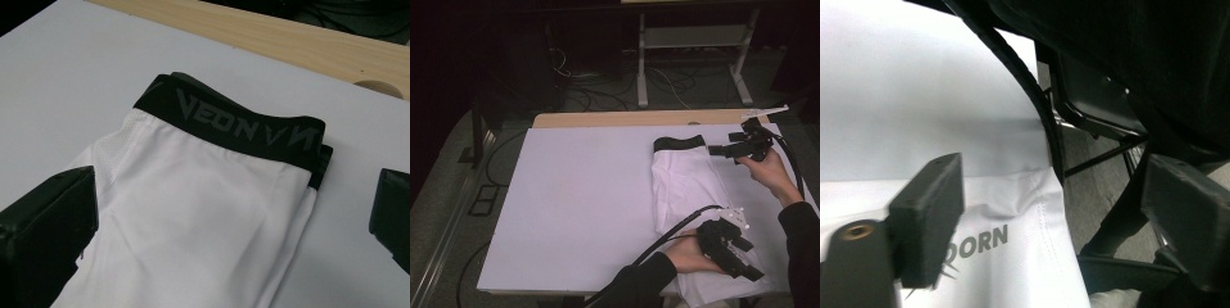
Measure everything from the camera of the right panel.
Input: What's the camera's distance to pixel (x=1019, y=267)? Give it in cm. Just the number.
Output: 13.9
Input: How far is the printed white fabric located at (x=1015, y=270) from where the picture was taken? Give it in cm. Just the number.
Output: 13.8
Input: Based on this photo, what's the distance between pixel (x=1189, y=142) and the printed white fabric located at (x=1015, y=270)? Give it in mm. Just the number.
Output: 139
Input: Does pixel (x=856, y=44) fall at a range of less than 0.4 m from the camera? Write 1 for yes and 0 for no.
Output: 1
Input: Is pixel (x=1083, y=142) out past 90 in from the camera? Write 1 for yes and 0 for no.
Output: 0
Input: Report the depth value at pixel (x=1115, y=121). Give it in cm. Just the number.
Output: 72.0
